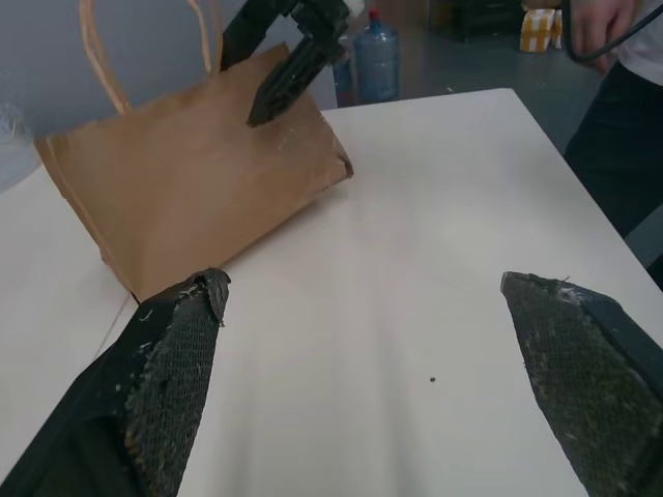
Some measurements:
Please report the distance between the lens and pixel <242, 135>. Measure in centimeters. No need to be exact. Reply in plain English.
The depth of pixel <242, 135> is 33 centimeters.

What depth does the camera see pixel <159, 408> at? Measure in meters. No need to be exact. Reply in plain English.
The distance between the lens and pixel <159, 408> is 0.06 meters.

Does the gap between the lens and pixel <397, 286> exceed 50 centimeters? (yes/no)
No

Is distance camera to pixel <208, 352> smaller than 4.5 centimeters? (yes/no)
No

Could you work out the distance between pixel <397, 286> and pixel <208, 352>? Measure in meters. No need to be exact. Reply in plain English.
Between pixel <397, 286> and pixel <208, 352>, the distance is 0.22 meters.

